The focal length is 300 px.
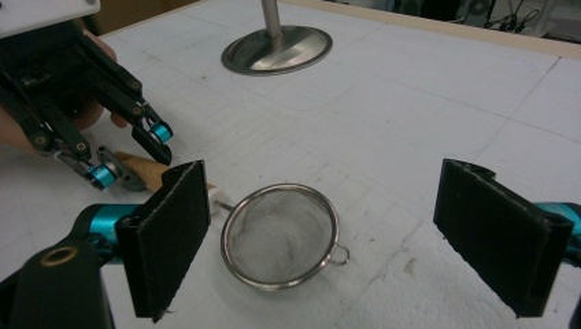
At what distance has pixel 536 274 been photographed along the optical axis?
62 millimetres

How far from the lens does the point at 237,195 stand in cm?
21.8

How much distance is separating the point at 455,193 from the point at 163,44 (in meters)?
0.490

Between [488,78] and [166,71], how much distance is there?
0.369 meters

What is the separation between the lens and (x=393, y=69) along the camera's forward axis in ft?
1.048

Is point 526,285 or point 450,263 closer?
point 526,285

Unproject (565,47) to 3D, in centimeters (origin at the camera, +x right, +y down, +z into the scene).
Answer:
(28.5, -12.1, 30.7)

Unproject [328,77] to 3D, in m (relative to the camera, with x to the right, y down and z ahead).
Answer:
(0.041, -0.094, 0.325)

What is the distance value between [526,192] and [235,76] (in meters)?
0.299

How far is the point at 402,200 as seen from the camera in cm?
19.5

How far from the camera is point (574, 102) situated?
24.3cm

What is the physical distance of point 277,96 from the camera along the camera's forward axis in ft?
1.012

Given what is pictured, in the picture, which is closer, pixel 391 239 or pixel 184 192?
pixel 184 192

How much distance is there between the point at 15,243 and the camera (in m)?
0.211

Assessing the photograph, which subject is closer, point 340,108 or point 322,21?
point 340,108

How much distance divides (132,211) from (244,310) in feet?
0.360

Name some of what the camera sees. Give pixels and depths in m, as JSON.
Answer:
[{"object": "strainer", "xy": [281, 232], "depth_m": 0.190}]

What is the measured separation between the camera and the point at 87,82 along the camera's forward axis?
220mm
